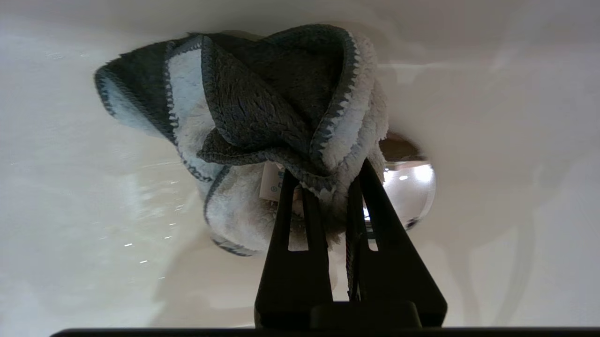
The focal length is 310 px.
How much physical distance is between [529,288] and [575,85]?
12.7 centimetres

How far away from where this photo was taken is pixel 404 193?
18.9 centimetres

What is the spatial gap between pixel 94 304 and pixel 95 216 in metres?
0.060

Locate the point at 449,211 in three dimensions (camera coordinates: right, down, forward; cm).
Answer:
(9.4, 2.4, 19.1)

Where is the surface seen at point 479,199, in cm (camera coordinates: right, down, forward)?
(11.1, 1.6, 18.9)

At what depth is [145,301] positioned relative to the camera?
0.658 feet

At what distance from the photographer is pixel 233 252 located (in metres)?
0.195

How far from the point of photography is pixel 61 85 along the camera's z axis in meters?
0.181

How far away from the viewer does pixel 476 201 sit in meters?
0.189

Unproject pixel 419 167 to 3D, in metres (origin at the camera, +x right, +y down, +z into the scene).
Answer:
(0.073, -0.004, 0.188)

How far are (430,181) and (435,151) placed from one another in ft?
0.062

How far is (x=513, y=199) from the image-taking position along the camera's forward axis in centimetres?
18.8

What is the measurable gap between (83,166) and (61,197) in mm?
25

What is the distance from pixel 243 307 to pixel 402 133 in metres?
0.151

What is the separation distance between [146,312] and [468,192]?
0.222 meters

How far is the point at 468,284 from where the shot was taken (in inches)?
7.79

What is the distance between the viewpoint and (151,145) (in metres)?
0.188

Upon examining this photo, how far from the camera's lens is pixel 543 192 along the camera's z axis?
0.186 m
